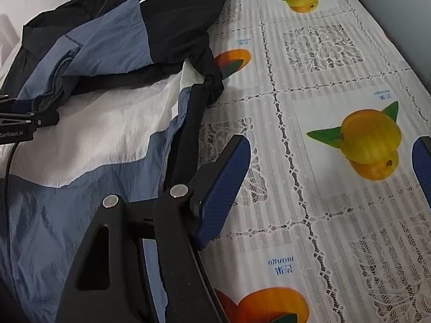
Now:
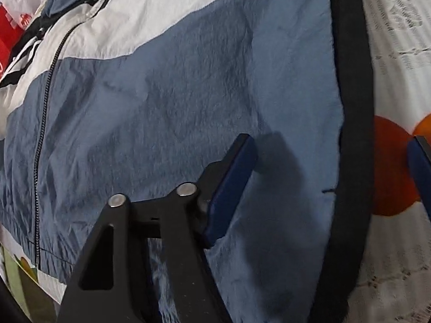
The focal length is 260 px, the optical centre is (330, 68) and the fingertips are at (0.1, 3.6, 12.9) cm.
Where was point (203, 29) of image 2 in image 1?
[92, 197]
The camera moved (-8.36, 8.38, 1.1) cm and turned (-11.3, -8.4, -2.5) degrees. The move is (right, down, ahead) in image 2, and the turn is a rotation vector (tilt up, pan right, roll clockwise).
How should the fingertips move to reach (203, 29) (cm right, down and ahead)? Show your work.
In image 1: (92, 197)
Lens distortion: too large to triangulate
Depth ≈ 13.7 cm
Right of the camera ≈ -7.4 cm
Down from the camera ≈ -2.3 cm
Offset = (right, down, depth) − fingertips = (-7.4, -2.3, 13.7) − (0.1, 3.6, 12.9) = (-7.5, -5.9, 0.8) cm
Is that point where the fingertips would close? no
